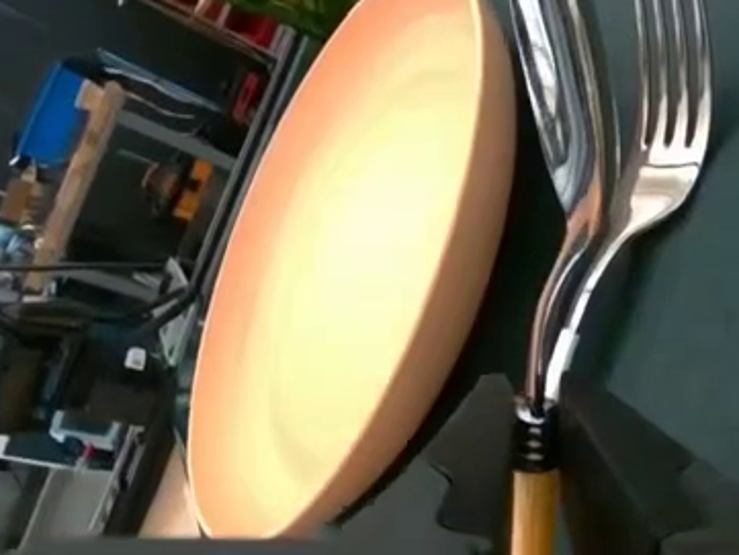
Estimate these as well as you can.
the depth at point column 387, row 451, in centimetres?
18.7
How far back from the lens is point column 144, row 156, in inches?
128.7
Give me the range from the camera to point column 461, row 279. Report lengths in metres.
0.175
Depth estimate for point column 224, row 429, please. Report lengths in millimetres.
314
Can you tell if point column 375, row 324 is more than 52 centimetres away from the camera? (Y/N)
N.
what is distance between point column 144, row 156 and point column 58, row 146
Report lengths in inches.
31.1
